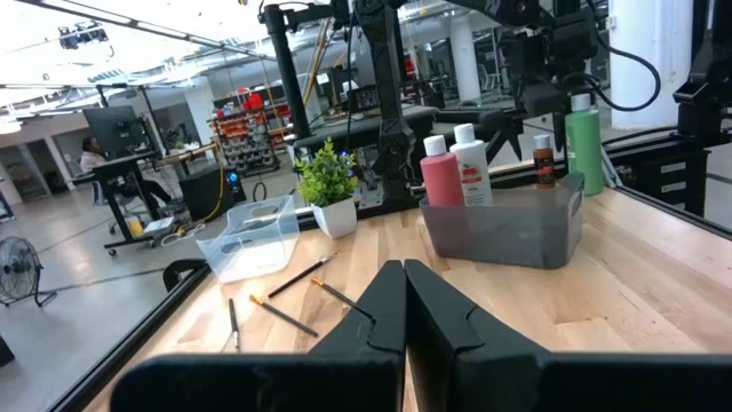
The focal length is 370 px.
**What's the spatial distance between the surface at (232,30) and the surface at (142,308)?**
About 3.51 meters.

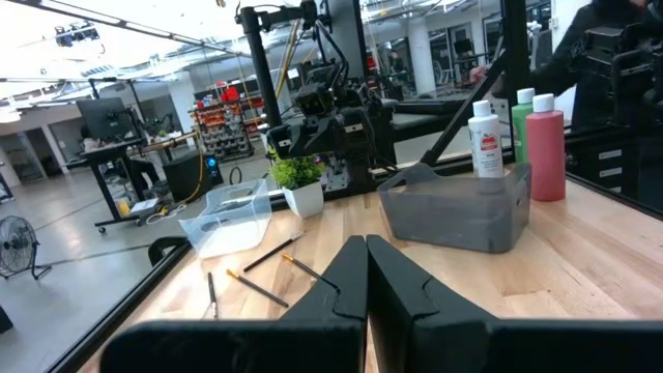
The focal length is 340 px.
**What's the spatial distance between the surface at (111,266) and the surface at (462,32)?**
About 5.04 meters.

